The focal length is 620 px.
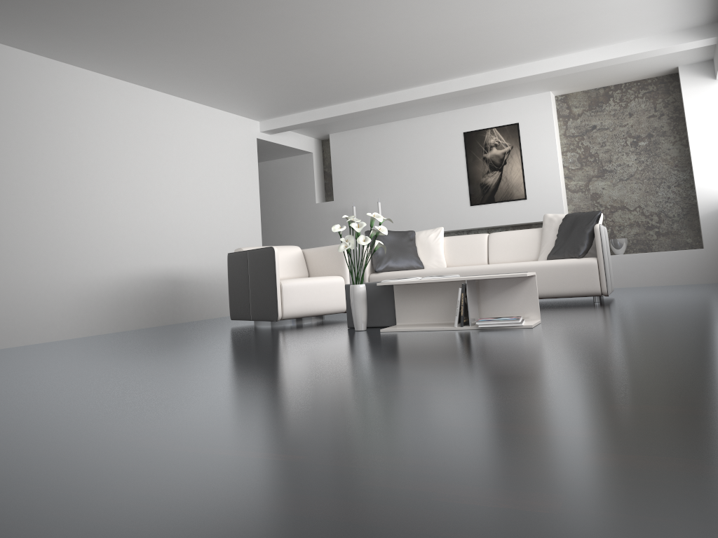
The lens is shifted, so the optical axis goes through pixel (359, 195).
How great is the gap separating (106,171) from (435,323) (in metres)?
3.62

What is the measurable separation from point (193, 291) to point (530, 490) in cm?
615

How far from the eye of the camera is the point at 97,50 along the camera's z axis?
5.45 metres

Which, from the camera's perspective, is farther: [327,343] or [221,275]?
[221,275]

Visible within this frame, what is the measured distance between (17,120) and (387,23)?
3.24 meters

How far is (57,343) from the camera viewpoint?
4982mm

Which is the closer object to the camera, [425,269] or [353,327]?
[353,327]

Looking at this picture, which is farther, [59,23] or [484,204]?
[484,204]

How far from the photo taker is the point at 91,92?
5.91 metres

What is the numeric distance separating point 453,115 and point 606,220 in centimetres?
239

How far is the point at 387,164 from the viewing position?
881cm

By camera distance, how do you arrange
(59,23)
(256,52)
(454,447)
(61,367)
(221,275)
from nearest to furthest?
1. (454,447)
2. (61,367)
3. (59,23)
4. (256,52)
5. (221,275)

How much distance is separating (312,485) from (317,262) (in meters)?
4.66

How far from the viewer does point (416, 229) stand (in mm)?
8519

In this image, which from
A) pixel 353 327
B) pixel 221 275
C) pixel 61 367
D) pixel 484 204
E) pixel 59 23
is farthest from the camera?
pixel 484 204

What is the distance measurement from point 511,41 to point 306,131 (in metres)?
3.82

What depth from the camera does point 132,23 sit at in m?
4.95

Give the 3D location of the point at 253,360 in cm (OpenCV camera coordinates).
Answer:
(-52, 81, 303)

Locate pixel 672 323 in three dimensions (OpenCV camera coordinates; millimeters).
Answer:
(1686, 692, 3324)

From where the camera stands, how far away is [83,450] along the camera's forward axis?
1.52m

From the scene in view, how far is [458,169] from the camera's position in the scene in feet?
27.3

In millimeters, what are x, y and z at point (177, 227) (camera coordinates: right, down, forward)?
(-1967, 351, 6700)

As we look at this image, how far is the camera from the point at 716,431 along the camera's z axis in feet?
4.29
